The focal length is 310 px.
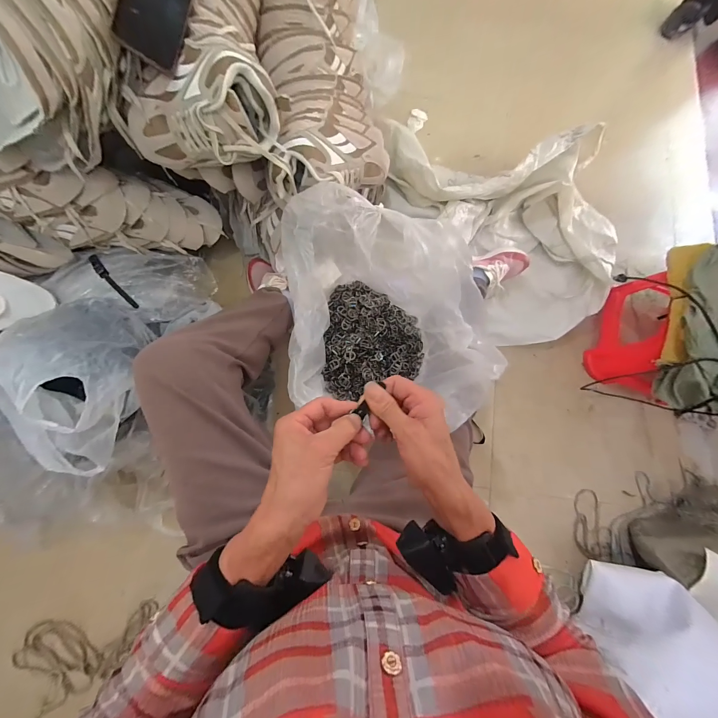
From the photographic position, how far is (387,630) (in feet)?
0.678

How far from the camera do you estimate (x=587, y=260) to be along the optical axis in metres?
0.863

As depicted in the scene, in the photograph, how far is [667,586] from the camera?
0.700 meters

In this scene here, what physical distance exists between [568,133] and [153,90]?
3.215ft

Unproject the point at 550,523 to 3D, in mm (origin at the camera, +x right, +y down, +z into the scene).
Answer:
(530, 455, 849)

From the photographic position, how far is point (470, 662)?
188 mm

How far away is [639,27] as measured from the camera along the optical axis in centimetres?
118.4

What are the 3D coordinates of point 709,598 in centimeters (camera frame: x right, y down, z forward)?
(85.2, 58.4, 74.7)

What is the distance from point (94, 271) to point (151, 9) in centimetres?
44.0

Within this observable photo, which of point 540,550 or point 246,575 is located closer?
point 246,575

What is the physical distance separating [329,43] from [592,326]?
3.180 ft

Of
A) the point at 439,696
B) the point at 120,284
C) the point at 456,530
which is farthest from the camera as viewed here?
the point at 120,284

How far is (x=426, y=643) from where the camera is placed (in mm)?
204

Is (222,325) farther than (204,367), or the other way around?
(222,325)

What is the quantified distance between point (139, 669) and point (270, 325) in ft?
1.694

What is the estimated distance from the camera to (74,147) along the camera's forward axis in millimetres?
473

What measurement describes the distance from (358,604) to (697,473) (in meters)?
1.255

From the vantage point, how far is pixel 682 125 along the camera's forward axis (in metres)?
1.015

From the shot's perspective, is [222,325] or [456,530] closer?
[456,530]

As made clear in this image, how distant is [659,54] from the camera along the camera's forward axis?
1097mm

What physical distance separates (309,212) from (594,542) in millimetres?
1090

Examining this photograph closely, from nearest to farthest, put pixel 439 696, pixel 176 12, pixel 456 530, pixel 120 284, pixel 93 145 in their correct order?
pixel 439 696, pixel 456 530, pixel 176 12, pixel 93 145, pixel 120 284

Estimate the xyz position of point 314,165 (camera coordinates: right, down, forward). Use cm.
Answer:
(-7.7, -33.6, 53.3)
